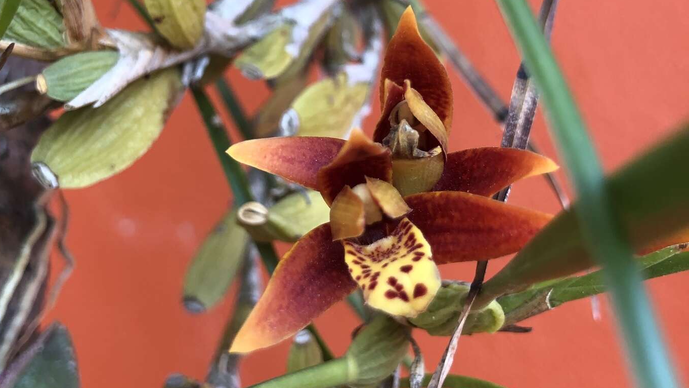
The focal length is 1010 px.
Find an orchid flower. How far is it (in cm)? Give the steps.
Pixel: (391, 200)
Endpoints: (235, 350), (449, 129)
Span in the image = sqrt((449 - 235)**2 + (350 - 129)**2) = 308 px
Actual span ~ 4.1 cm
Distance = focal length * actual span / span in the image = 1010 * 4.1 / 308 = 13.4 cm
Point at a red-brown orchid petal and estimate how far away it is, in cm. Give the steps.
Pixel: (472, 226)
Endpoints: (412, 218), (536, 232)
Span in the image = sqrt((536 - 412)**2 + (232 - 218)**2) = 125 px
Actual span ~ 1.6 cm
Distance = focal length * actual span / span in the image = 1010 * 1.6 / 125 = 12.9 cm
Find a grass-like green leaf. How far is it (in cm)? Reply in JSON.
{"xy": [6, 5], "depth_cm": 12.6}
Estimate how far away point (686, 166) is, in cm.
8.7
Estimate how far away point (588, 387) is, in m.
0.261
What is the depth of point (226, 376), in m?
0.207
